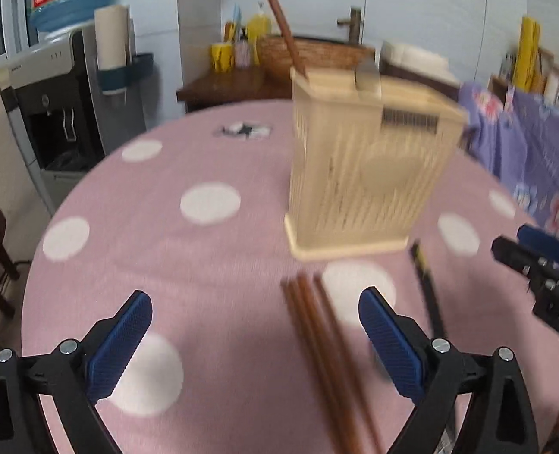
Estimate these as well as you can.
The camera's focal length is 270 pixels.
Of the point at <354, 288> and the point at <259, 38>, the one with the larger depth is the point at <259, 38>.
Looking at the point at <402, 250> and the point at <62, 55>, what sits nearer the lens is the point at <402, 250>.
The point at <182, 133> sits 42.4 cm from the camera.
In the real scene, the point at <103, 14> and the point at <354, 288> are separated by 70.8 cm, point to point.
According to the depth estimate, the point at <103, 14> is 34.5 cm from the camera.
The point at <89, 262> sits 21.7 cm from the camera.
